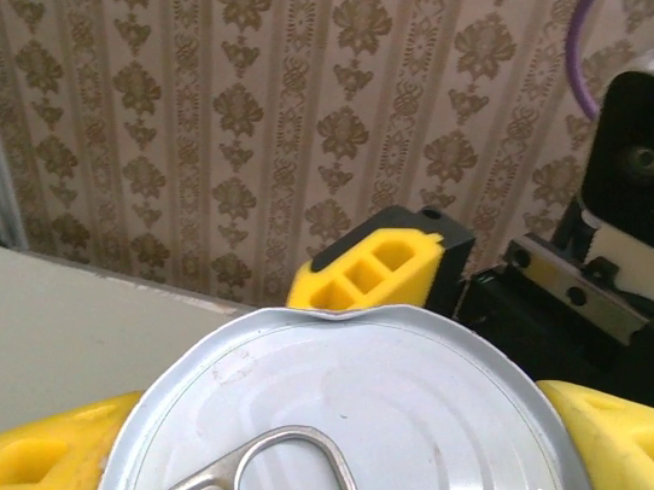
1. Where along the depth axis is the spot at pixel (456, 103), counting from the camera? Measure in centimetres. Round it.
56 centimetres.
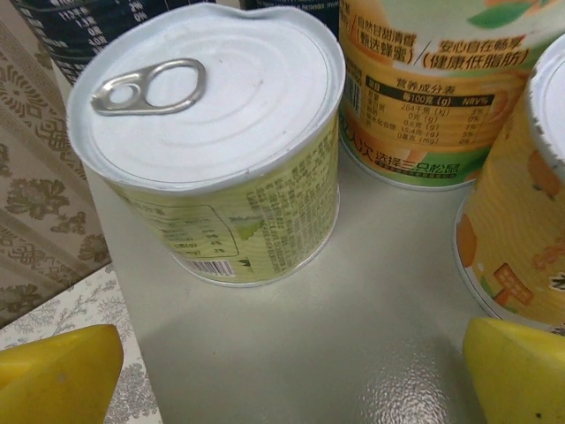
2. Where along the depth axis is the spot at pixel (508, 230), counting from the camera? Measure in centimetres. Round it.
9 centimetres.
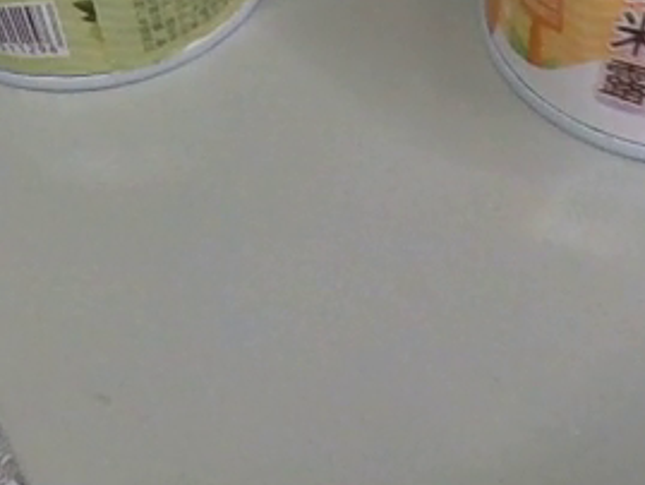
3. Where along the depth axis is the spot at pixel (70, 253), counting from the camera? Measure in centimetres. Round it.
15 centimetres.
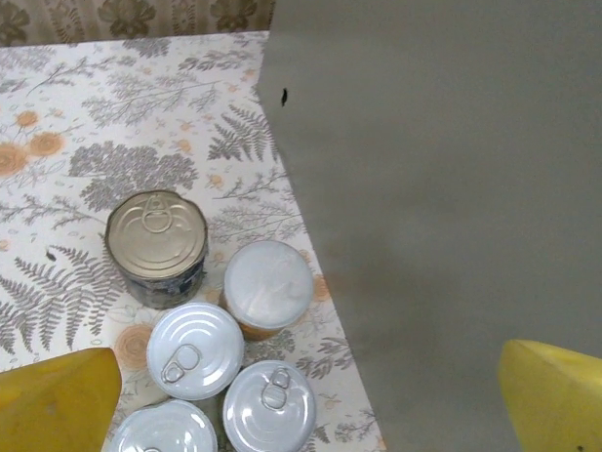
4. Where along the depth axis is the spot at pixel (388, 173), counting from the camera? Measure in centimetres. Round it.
27 centimetres.
